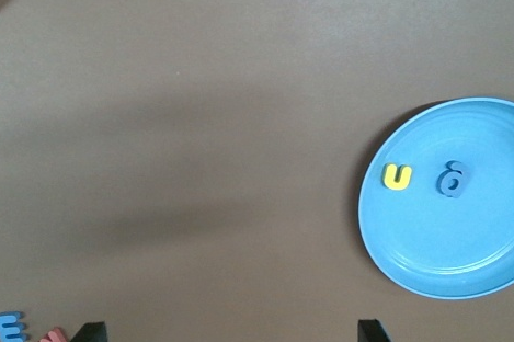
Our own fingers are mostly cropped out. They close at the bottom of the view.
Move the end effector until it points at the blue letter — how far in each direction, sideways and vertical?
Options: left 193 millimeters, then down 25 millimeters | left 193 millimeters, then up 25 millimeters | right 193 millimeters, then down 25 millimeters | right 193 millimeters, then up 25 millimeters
right 193 millimeters, then up 25 millimeters

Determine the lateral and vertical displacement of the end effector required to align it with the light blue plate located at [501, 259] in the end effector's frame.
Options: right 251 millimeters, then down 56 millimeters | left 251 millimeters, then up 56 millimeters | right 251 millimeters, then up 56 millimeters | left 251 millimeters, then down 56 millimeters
right 251 millimeters, then down 56 millimeters

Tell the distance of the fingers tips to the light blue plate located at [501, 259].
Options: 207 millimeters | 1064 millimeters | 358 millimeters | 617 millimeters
358 millimeters

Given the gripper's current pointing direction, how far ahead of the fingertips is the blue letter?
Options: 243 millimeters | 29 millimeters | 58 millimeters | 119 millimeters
243 millimeters

